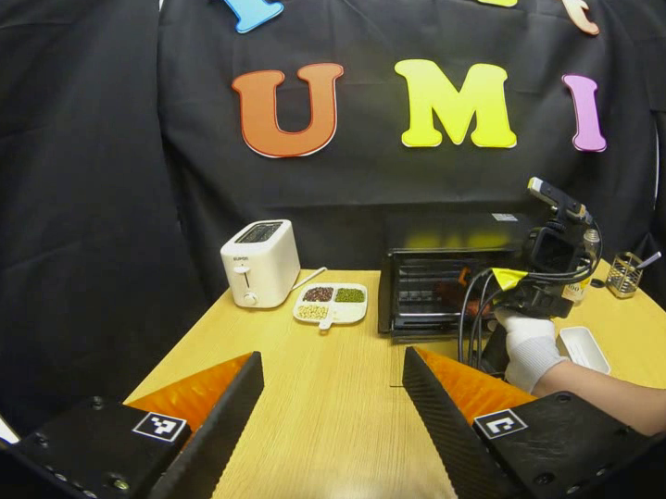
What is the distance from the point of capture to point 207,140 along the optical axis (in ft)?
2.312

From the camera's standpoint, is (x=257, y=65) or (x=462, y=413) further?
(x=257, y=65)

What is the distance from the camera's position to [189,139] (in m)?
0.697

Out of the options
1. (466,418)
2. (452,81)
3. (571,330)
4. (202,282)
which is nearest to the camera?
(466,418)

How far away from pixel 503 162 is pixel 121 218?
100.4 cm

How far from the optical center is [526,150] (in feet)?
2.074

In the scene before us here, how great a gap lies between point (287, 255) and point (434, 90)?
1.974 feet

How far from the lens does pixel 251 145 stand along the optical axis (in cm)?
71.7

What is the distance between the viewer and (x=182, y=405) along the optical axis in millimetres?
88

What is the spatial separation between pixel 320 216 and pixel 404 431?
1.954 ft

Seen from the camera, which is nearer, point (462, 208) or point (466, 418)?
point (466, 418)

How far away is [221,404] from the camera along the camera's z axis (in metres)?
0.092

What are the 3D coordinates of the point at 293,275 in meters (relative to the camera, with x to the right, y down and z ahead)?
(-0.094, 0.071, 0.696)

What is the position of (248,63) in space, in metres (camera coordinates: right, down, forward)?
(-0.232, -0.569, 0.630)

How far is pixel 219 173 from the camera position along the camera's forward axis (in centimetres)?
74.3

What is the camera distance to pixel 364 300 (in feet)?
1.954

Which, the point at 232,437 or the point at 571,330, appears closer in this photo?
the point at 232,437

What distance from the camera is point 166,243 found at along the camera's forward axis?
0.750 m

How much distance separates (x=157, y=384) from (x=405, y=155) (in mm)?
771

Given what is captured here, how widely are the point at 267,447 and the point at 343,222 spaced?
0.605 meters

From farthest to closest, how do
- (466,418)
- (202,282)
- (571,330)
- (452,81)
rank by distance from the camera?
1. (202,282)
2. (452,81)
3. (571,330)
4. (466,418)

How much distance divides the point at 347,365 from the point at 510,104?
810mm

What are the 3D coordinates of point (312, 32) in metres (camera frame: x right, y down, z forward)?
(-0.057, -0.658, 0.591)
